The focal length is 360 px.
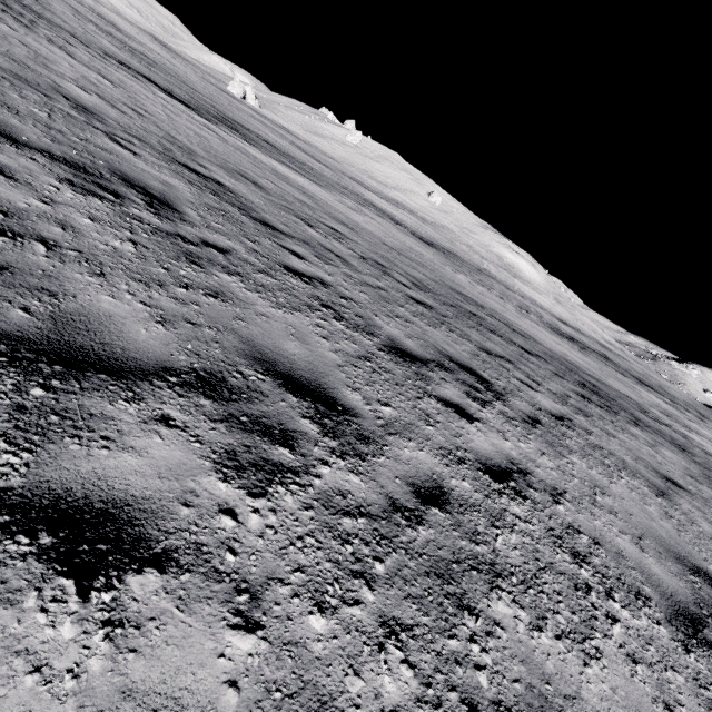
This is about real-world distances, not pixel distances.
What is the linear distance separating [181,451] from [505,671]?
2.23 meters

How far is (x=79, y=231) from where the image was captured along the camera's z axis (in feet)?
11.0

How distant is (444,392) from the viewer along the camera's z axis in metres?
5.02

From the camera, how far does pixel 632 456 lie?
25.6ft

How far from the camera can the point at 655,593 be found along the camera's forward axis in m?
3.61

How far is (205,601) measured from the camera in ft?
4.98

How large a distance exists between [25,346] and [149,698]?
1901 millimetres

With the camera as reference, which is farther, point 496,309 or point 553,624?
point 496,309

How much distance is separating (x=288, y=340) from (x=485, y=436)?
274 centimetres

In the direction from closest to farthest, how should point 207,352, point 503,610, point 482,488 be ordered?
point 503,610 < point 207,352 < point 482,488

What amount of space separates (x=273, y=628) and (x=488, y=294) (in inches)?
897

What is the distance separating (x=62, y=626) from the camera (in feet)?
4.04

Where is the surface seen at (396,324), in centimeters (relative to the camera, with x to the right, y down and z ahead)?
(74, -58, 646)

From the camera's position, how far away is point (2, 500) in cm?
142

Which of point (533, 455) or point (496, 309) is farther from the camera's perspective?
point (496, 309)

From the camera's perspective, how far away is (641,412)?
14828 mm

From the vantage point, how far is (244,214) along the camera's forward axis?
7.02m

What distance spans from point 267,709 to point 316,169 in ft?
118

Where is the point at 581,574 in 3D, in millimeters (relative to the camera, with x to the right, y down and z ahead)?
(2015, 1955, 3184)

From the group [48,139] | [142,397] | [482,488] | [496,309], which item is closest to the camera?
[142,397]

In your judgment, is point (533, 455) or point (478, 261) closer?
point (533, 455)

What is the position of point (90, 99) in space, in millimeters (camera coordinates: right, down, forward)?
(-5936, -5737, 7965)

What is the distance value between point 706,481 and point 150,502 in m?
14.1
